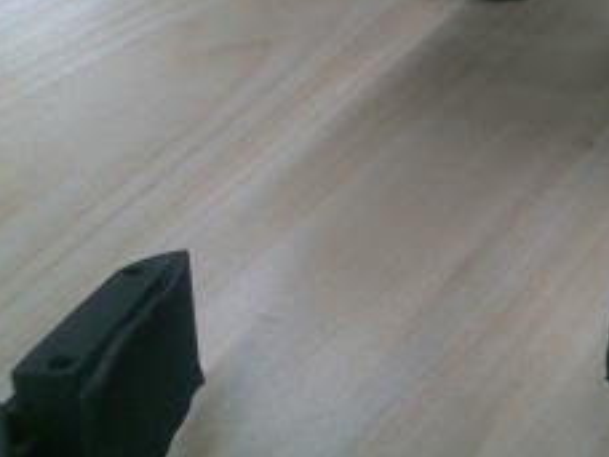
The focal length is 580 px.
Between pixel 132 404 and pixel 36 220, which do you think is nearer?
pixel 132 404

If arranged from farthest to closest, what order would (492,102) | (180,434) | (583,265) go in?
(492,102) → (583,265) → (180,434)

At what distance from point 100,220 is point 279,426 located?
2.51 inches

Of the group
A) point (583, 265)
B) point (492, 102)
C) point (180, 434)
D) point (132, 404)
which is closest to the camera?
point (132, 404)

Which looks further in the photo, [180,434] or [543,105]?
[543,105]

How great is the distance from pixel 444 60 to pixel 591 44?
0.168ft

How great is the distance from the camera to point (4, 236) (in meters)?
0.136

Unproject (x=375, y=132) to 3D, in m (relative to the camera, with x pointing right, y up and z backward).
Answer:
(0.019, 0.026, -0.157)

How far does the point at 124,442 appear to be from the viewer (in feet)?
0.233

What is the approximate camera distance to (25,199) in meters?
0.141

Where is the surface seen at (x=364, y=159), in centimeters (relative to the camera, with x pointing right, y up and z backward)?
(1.6, 1.8, -15.2)

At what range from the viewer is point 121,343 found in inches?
2.81

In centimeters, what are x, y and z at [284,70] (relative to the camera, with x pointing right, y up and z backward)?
(-0.5, 4.5, -16.7)

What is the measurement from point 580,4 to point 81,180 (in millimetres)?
167

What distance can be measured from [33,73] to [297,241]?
87mm

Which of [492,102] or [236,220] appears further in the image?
[492,102]

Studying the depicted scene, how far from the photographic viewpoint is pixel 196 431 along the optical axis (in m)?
0.115

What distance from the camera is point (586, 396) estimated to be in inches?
4.79

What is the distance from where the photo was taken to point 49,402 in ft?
0.207

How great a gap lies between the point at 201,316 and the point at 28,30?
0.334 ft

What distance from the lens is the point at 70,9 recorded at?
17.5cm

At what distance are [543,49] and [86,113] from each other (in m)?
0.135

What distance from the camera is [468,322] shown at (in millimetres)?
130
